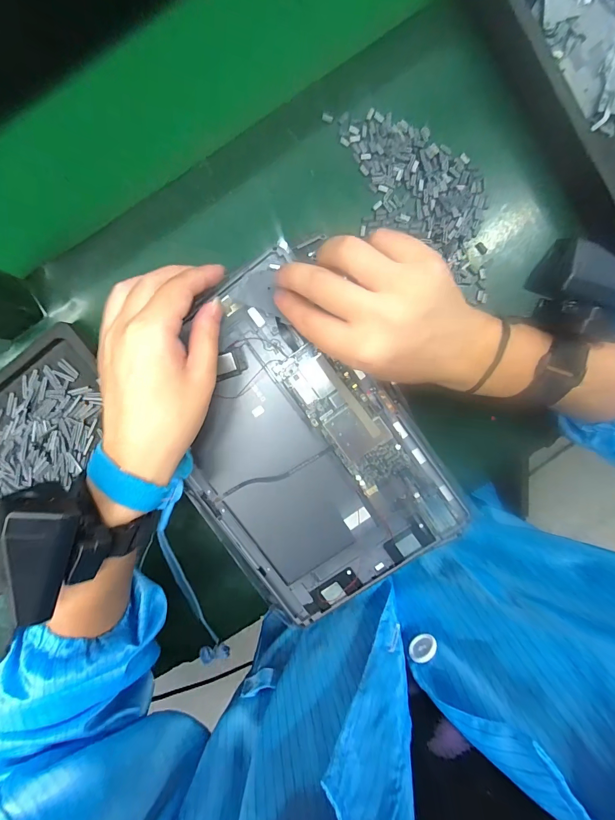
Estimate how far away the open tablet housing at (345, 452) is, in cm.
27.7
